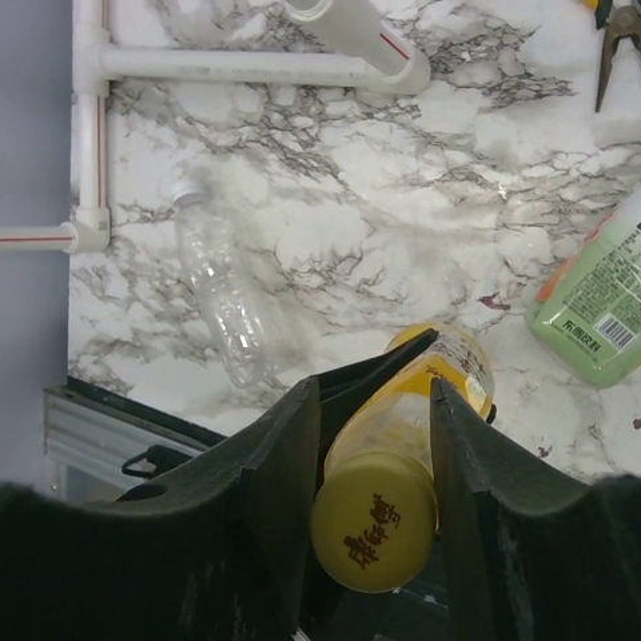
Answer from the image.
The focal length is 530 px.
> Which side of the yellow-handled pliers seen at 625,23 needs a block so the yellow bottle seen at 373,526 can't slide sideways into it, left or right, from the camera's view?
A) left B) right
A)
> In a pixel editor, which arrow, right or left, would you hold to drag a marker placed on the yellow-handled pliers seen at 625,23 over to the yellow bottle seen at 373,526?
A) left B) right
A)
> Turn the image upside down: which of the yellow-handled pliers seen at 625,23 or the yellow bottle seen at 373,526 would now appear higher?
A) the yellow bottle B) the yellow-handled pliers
A)
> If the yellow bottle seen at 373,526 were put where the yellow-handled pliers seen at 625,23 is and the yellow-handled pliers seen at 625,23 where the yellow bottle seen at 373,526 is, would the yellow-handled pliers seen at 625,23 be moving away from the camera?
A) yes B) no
B)
